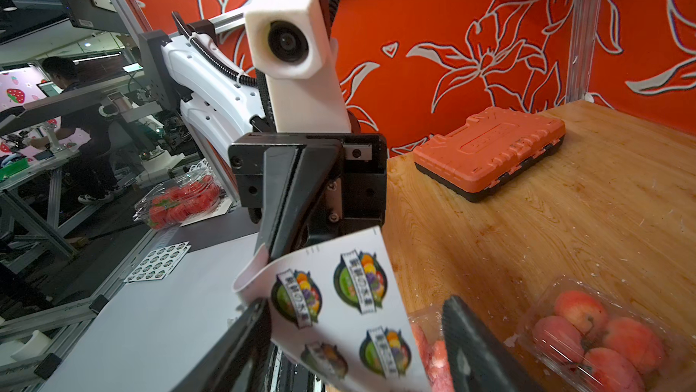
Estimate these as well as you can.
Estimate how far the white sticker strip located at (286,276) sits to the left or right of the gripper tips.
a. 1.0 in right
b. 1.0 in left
b.
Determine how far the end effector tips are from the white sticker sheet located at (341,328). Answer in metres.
0.012 m
